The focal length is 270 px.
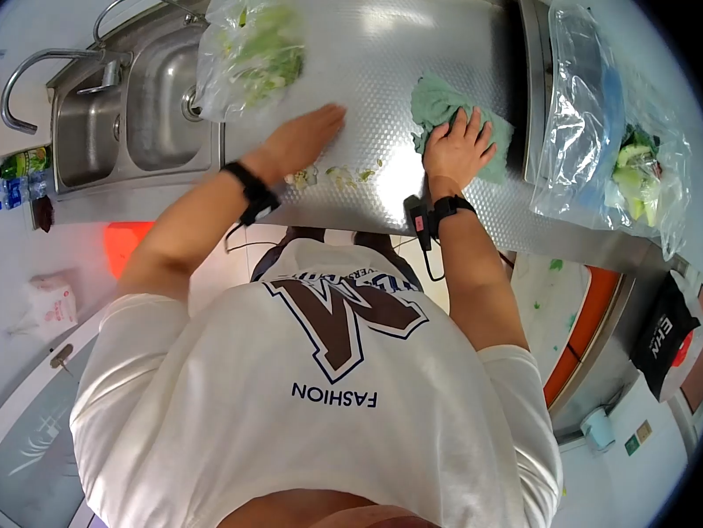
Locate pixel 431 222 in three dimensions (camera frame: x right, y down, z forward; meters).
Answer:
(0.126, -0.065, 0.404)

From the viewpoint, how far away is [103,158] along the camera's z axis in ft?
1.92

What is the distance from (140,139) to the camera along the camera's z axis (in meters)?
0.44

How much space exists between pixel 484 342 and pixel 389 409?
12.5 centimetres

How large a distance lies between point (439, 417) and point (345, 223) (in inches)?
19.16

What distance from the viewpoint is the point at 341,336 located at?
0.706ft

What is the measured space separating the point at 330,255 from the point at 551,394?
0.98 metres

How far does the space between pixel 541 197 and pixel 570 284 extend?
22.39 inches

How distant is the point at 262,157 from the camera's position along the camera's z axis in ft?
1.12

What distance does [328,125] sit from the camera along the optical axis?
0.40 m

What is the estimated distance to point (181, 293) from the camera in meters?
0.27

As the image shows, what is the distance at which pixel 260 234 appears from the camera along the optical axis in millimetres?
1272

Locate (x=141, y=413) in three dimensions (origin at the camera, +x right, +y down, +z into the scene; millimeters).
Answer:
(-138, 101, 119)

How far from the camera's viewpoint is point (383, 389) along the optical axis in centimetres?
18.8

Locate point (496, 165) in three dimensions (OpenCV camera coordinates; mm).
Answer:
(269, -179, 419)

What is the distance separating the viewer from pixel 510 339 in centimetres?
23.4
